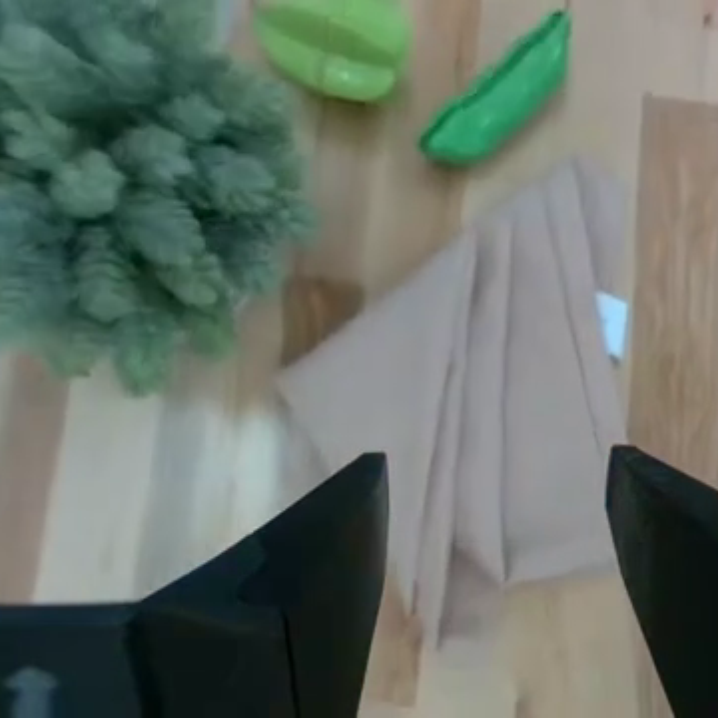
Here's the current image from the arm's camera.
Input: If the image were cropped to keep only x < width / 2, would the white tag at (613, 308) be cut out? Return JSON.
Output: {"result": "yes"}
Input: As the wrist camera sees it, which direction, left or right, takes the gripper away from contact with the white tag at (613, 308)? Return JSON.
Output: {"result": "left"}
